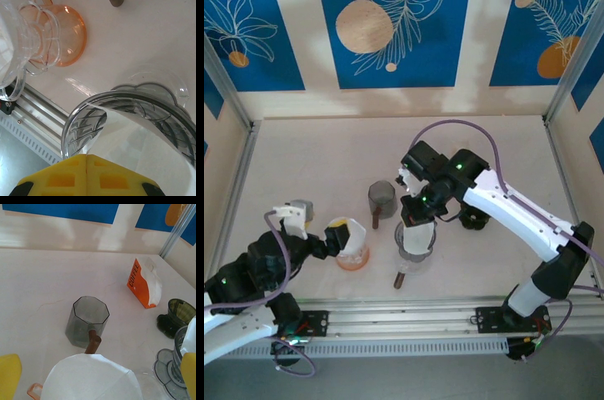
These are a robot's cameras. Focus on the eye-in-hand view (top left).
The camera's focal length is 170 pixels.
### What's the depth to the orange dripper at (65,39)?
roughly 31.3 cm

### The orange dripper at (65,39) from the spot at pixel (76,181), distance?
roughly 28.9 cm

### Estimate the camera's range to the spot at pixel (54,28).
roughly 22.1 cm

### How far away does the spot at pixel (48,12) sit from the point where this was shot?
roughly 21.5 cm

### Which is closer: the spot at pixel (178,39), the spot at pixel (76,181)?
the spot at pixel (76,181)

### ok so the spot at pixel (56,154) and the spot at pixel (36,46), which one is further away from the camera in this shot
the spot at pixel (56,154)

